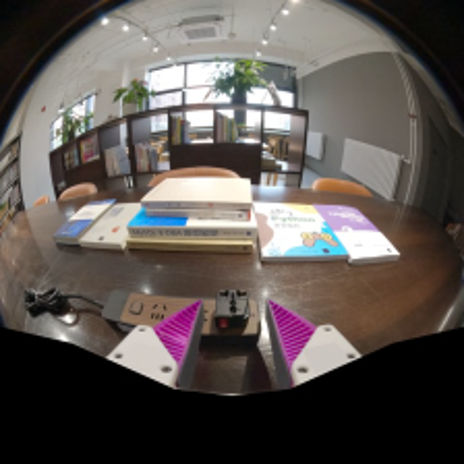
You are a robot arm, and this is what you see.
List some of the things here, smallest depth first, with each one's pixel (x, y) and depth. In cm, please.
1. book: [141, 226]; 34.2 cm
2. book: [191, 245]; 34.9 cm
3. book: [201, 214]; 36.0 cm
4. book: [361, 239]; 37.4 cm
5. book: [172, 193]; 38.2 cm
6. book: [108, 230]; 38.4 cm
7. book: [286, 230]; 40.4 cm
8. orange chair: [328, 185]; 76.7 cm
9. orange chair: [218, 172]; 76.8 cm
10. dark wooden bookshelf: [106, 141]; 139.7 cm
11. white radiator: [315, 141]; 395.6 cm

